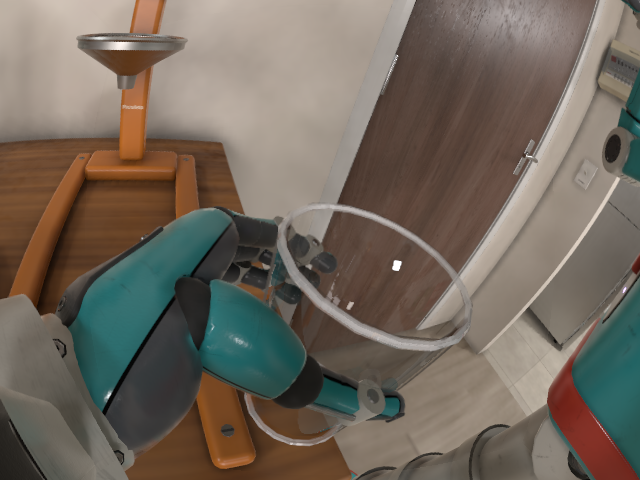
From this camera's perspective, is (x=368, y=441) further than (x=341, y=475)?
Yes

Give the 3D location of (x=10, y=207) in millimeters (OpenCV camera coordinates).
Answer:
(-340, -36, 201)

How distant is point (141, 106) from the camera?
0.271 metres

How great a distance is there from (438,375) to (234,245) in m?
1.489

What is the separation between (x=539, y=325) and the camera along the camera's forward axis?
73.53 inches

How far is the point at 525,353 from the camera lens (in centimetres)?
156.2

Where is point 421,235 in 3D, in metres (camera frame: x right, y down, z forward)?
(0.329, -0.015, 0.934)

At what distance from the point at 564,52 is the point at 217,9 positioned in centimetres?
106.9

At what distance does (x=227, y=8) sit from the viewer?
1.106ft

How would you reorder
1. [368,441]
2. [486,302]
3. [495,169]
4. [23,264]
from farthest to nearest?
[486,302] > [368,441] > [495,169] > [23,264]

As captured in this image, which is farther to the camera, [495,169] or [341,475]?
[495,169]

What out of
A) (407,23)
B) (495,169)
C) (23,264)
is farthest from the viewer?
(495,169)

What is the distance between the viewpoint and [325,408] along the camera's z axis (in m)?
0.067

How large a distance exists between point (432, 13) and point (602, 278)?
6.967ft

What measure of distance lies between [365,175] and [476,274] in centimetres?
98.8

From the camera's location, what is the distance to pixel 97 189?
277 millimetres

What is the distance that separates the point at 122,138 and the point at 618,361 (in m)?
0.470

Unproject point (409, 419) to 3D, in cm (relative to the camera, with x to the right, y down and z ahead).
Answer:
(36.9, 74.1, 104.6)

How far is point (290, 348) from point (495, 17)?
0.831 m

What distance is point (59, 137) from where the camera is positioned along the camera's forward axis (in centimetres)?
33.9

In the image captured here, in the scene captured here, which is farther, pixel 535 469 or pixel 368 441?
pixel 368 441

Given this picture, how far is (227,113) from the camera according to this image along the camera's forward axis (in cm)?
45.3

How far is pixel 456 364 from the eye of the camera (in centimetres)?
135.7
